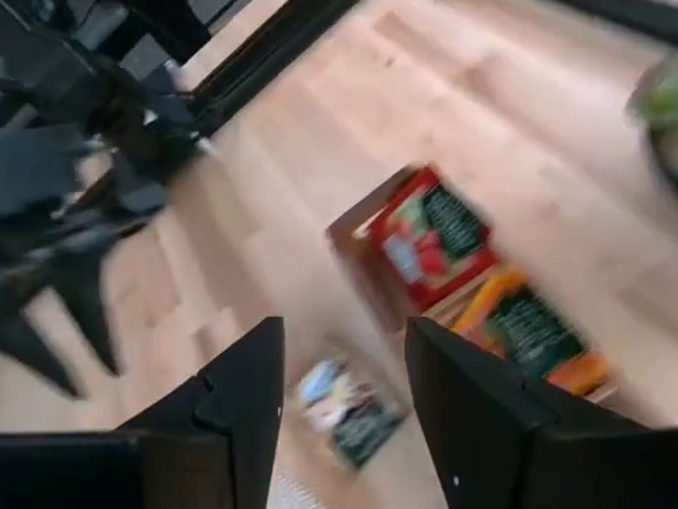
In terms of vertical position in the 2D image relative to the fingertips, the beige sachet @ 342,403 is further down.
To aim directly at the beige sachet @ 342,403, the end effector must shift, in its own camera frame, down.
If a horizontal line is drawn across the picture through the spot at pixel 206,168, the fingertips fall below it.
